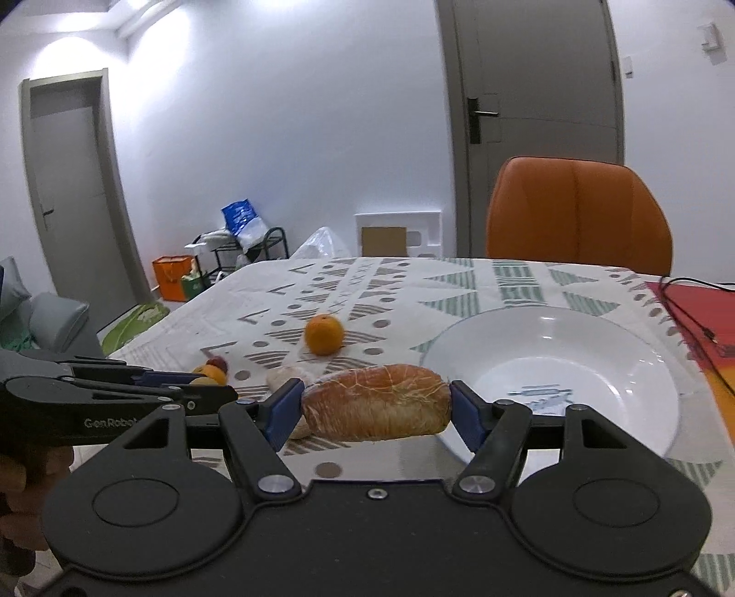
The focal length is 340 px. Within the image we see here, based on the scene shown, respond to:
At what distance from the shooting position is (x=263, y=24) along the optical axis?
1396 millimetres

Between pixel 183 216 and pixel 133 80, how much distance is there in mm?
1278

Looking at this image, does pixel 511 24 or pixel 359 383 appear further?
pixel 511 24

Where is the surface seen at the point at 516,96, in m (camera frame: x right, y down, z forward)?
(0.654, -0.982, 1.313)

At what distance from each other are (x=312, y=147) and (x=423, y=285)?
61.34 inches

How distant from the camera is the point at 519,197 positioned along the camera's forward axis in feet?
2.202

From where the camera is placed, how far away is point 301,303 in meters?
0.448

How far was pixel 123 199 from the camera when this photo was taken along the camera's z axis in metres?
2.037

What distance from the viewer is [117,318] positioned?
2.165 meters

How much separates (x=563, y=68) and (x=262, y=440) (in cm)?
183.1

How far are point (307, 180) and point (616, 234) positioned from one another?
159.2 cm

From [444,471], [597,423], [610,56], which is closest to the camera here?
[597,423]

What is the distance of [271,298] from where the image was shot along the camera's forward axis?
476 millimetres

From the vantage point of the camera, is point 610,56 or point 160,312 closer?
point 610,56

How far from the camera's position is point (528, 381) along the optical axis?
265 mm

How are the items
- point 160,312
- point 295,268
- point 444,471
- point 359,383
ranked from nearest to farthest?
point 359,383 → point 444,471 → point 295,268 → point 160,312

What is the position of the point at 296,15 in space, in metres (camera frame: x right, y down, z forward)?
(-0.448, -1.582, 1.348)

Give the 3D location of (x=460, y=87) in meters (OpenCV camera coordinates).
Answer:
(0.392, -1.030, 1.372)

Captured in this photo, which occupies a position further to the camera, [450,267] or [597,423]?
[450,267]

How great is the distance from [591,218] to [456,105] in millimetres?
1066

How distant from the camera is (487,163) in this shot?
151.1 centimetres

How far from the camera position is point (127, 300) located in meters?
2.272

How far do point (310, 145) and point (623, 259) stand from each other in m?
1.607
